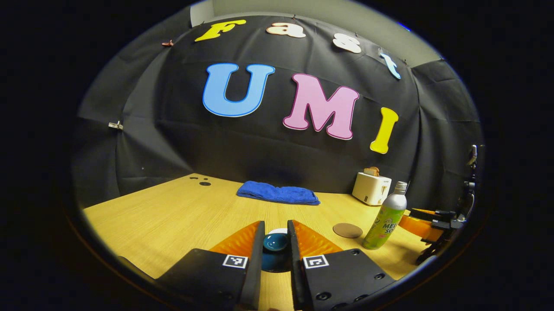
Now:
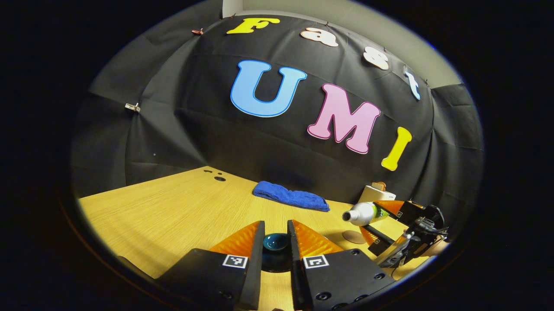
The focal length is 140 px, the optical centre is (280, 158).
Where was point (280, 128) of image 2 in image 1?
[256, 126]
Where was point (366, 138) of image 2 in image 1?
[348, 122]
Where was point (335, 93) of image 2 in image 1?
[307, 82]
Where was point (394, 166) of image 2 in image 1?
[385, 149]
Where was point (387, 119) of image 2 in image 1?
[368, 100]
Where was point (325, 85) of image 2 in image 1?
[295, 76]
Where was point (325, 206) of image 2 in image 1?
[314, 199]
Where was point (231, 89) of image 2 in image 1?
[202, 94]
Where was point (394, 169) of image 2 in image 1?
[385, 151]
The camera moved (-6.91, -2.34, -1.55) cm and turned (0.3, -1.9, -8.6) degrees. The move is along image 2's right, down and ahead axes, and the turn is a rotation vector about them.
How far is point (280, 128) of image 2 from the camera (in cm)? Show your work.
Same point in image 1: (256, 126)
Lens distortion: too large to triangulate
Estimated depth ≈ 68.7 cm
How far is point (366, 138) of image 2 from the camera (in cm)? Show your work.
Same point in image 1: (348, 122)
Lens distortion: too large to triangulate
Estimated depth ≈ 69.3 cm
